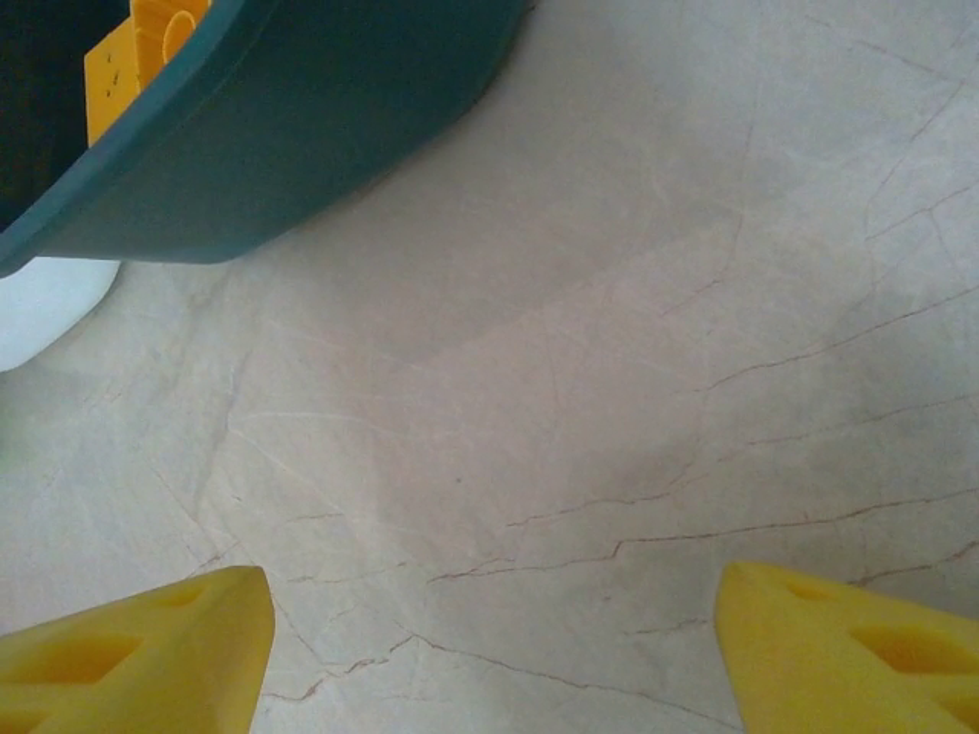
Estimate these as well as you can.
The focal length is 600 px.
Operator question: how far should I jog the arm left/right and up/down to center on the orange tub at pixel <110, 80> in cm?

left by 10.0; up by 7.2

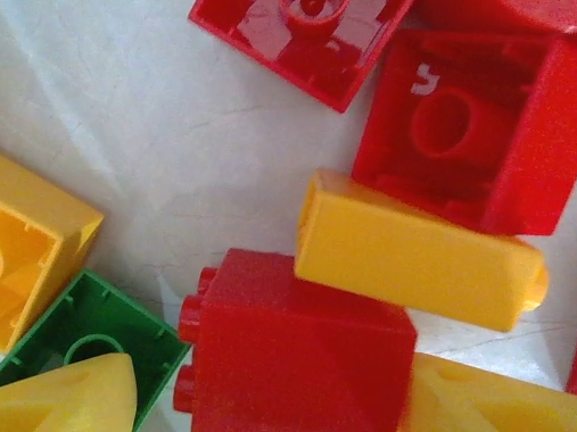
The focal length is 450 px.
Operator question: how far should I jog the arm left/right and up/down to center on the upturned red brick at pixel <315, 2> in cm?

right by 1.1; up by 7.0

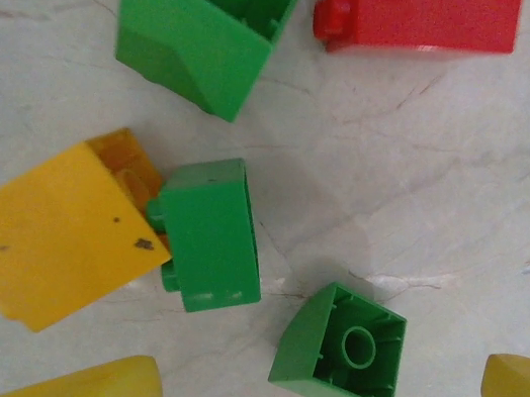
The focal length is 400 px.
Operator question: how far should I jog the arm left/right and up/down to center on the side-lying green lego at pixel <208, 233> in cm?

left by 2.6; up by 3.0

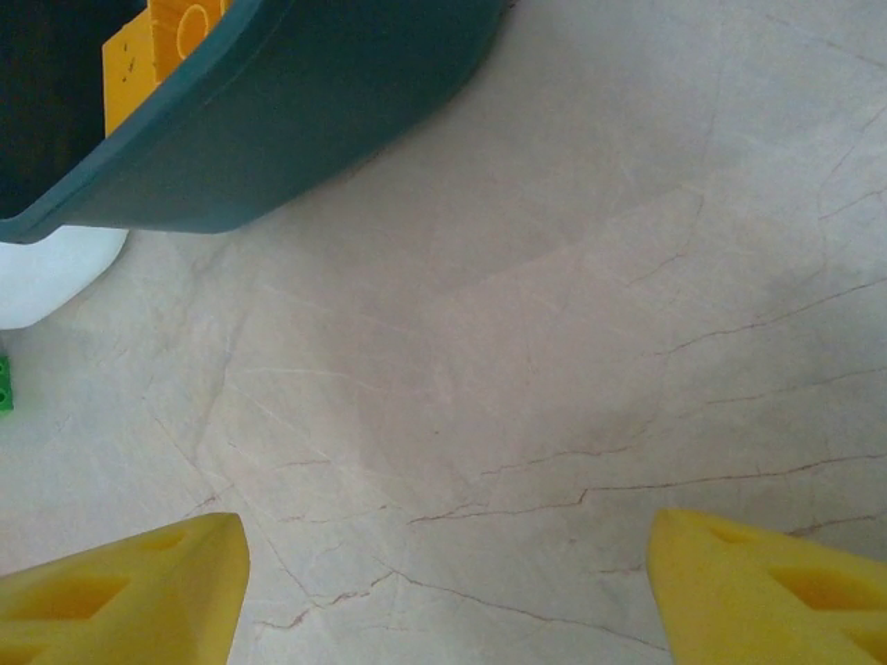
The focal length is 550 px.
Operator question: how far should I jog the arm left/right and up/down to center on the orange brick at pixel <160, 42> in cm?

left by 7.9; up by 7.9

